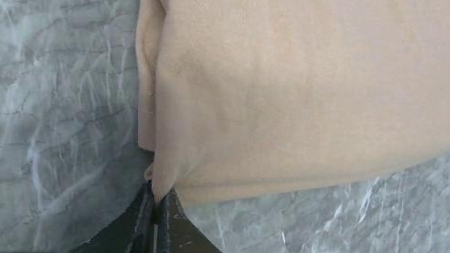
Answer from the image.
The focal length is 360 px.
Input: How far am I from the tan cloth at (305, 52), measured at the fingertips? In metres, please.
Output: 0.094 m
